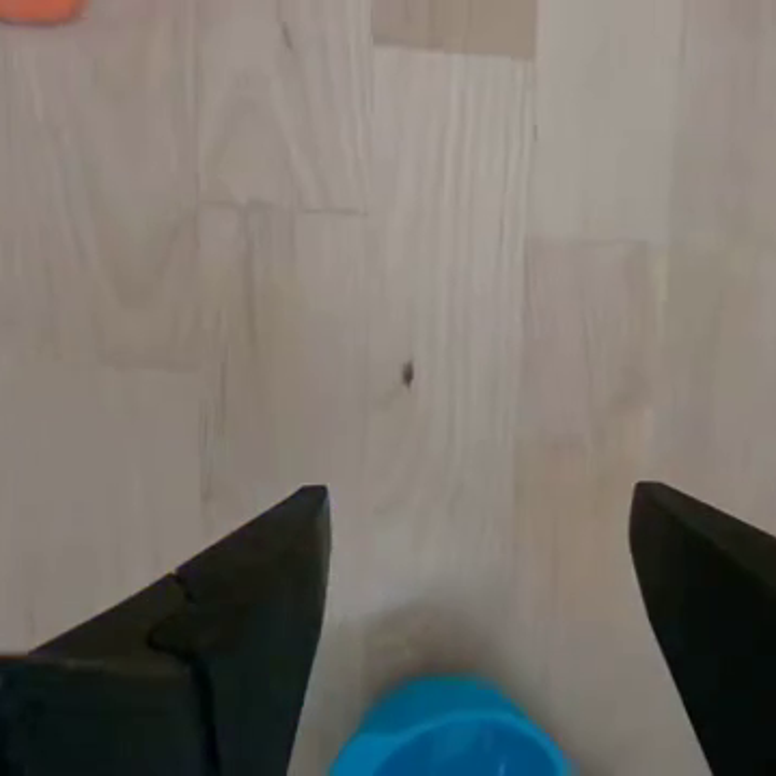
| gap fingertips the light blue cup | 10 centimeters |
